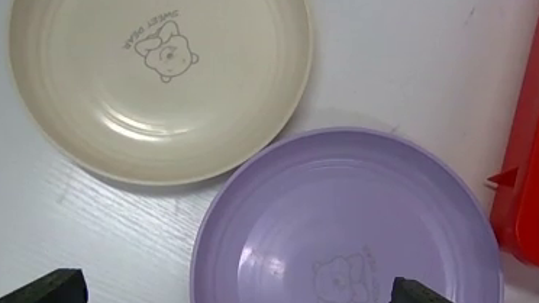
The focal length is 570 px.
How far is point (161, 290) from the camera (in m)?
0.377
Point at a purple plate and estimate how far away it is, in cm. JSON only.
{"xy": [347, 280], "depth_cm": 37.9}
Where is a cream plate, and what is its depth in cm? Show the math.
Position in the image: (161, 38)
Endpoints: (12, 47), (310, 32)
Span in pixels = sqrt((310 - 12)**2 + (47 - 32)**2) = 298 px
True span ~ 20.2 cm
Depth = focal length * true span / span in pixels = 570 * 20.2 / 298 = 38.6 cm
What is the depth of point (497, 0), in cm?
41.0
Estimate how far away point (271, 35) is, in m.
0.398
